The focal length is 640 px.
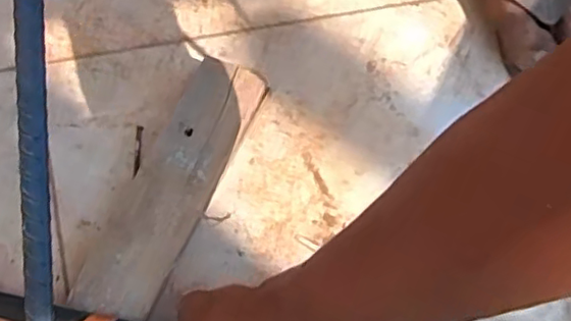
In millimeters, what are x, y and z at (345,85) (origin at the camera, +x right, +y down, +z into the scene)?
(47, -62, 541)

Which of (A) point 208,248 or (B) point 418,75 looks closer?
(A) point 208,248

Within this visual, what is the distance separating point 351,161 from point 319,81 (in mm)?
72

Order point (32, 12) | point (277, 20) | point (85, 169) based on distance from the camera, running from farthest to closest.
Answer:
point (277, 20), point (85, 169), point (32, 12)

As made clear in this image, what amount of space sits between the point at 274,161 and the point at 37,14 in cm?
22.1

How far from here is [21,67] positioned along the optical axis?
14.47 inches

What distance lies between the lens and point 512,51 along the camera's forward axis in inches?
21.81

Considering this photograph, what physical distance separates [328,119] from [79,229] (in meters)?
0.219

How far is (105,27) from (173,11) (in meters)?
0.059

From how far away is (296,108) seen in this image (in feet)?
1.736

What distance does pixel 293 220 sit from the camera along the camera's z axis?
0.504 meters

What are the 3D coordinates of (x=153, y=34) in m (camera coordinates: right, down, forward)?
(-0.111, -0.106, 0.526)

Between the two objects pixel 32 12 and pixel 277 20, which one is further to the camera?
pixel 277 20

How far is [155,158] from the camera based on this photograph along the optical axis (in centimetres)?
46.0

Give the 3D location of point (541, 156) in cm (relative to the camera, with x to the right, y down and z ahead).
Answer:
(7.5, -0.1, 20.3)

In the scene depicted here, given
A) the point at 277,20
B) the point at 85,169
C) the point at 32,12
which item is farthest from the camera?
the point at 277,20

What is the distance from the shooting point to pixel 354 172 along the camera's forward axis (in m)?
0.522

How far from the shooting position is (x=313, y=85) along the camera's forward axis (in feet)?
1.763

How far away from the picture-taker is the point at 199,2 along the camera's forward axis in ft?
1.771

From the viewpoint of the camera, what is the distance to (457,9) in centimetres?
57.4

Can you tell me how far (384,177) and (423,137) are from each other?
48mm

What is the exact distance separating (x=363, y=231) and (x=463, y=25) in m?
0.330
